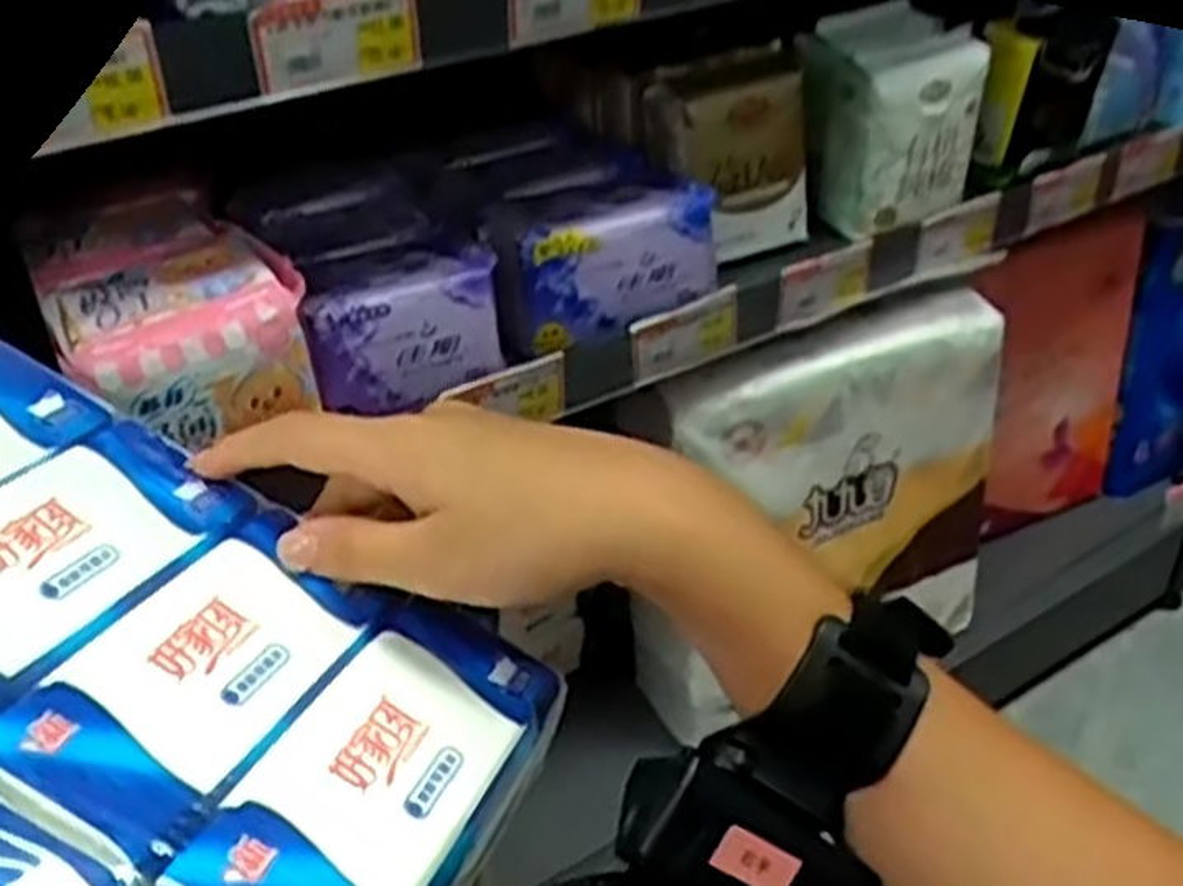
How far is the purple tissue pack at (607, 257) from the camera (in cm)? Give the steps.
Endpoints: (523, 268), (715, 268)
Actual size ≈ 10.5 cm
Size in the image = 715 - 523 = 192 px
Focal length ≈ 1180 px
Depth = focal length * actual size / size in the image = 1180 * 10.5 / 192 = 64.5 cm
